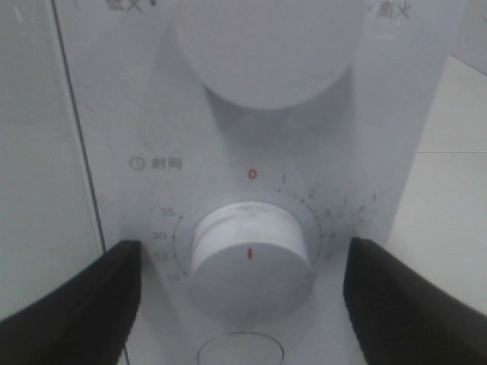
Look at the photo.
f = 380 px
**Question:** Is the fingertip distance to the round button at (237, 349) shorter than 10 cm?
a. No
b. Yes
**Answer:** b

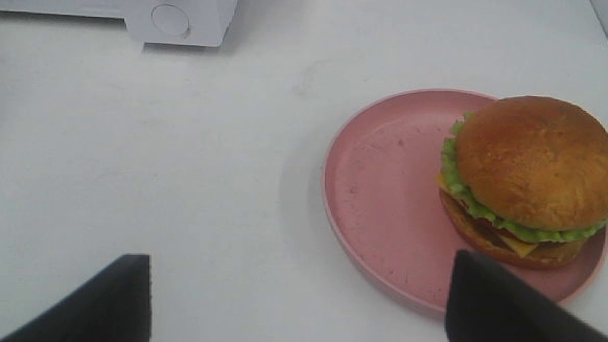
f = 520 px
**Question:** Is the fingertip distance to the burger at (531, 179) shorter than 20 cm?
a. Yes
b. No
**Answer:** b

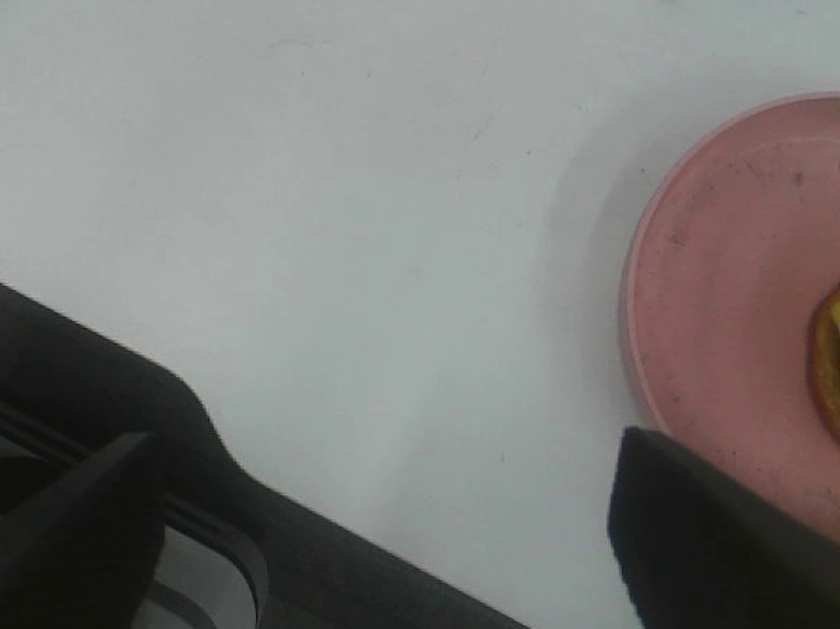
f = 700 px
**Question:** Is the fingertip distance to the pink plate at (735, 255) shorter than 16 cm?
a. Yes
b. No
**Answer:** b

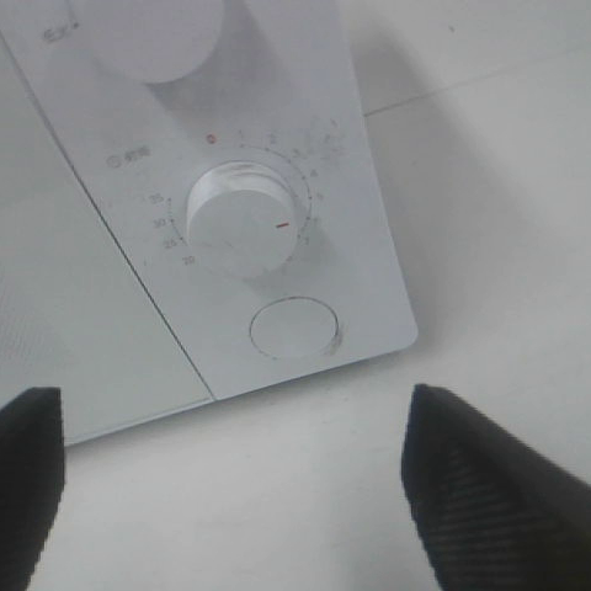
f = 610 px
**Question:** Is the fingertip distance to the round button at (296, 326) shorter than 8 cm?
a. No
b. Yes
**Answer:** a

